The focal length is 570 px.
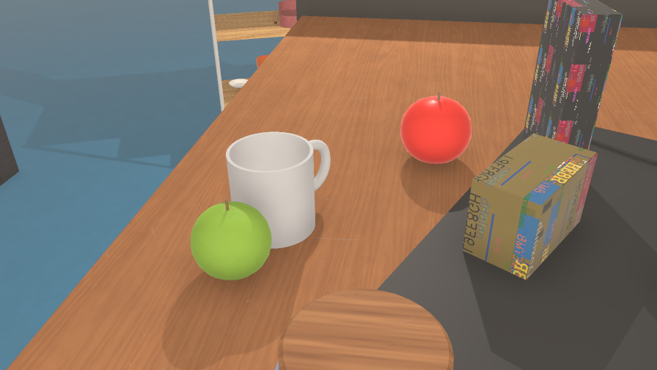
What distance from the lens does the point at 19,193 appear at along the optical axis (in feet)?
6.806

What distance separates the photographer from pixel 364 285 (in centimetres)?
48.1

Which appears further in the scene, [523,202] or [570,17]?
[570,17]

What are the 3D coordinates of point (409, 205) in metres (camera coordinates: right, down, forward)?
(0.084, 0.022, 0.586)

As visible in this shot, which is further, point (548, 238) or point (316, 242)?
point (316, 242)

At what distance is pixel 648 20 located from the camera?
1.109m

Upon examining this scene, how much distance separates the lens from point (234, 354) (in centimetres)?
41.9

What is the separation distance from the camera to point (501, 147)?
69.3 cm

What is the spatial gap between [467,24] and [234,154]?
2.567 feet

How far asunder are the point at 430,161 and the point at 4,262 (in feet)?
5.173

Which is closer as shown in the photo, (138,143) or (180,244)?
(180,244)

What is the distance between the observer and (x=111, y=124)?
8.448 feet

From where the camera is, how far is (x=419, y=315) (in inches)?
9.54

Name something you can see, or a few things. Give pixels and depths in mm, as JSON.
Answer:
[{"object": "mug", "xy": [279, 187], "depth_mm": 494}, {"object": "box", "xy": [527, 203], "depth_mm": 451}]

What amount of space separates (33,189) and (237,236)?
6.338 feet

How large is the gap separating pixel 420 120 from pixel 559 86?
0.145 metres

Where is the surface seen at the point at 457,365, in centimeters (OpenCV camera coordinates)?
(9.2, 12.9, 40.5)

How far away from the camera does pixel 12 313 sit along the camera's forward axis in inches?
60.80
